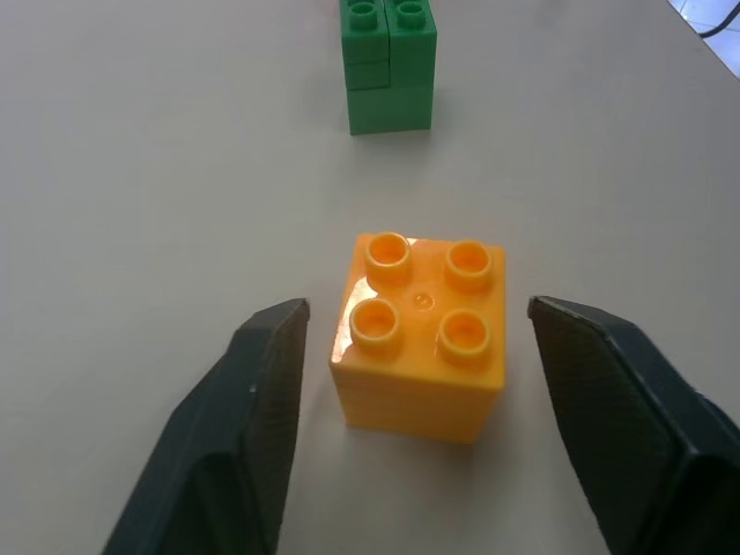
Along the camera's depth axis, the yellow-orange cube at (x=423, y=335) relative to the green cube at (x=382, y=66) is closer.
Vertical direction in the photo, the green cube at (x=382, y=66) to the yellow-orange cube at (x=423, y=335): down.
